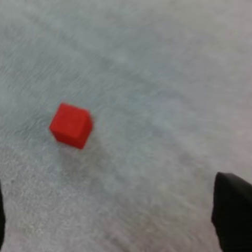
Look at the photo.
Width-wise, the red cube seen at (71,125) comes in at 5 cm.
